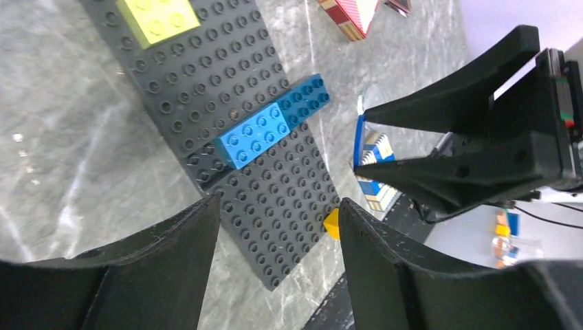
From the viewpoint of this shot, is point [524, 106] under 10 inches away? Yes
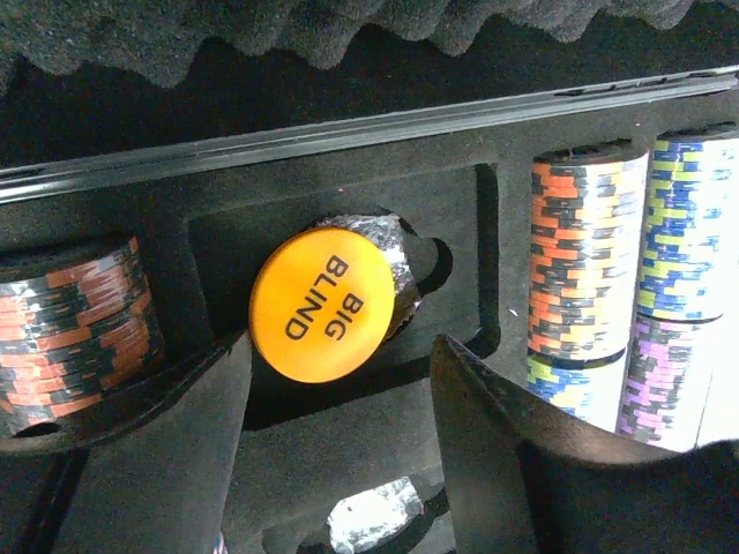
From the viewpoint of this shot, is point [467, 94] under 4 inches away? No
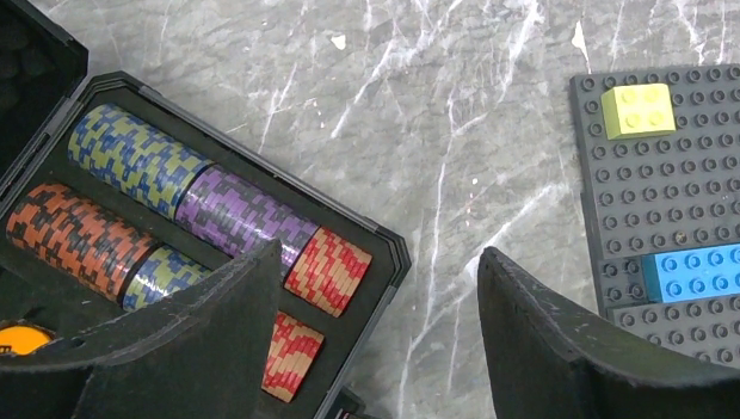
From the viewpoint of this shot, is point [604, 102] under 20 inches away? Yes
